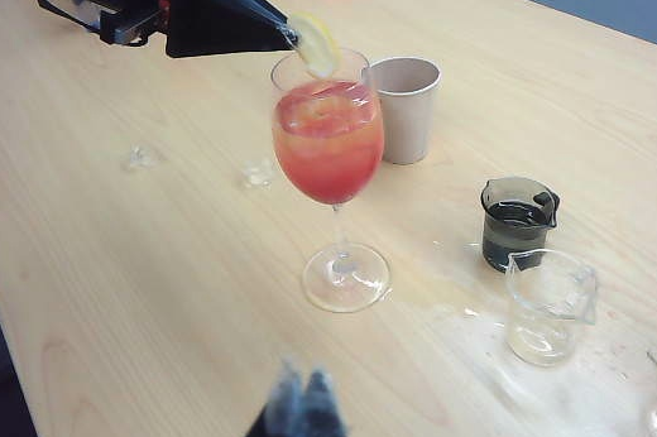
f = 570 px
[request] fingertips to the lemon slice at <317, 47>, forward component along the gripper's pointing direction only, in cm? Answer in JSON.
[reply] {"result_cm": 30.3}
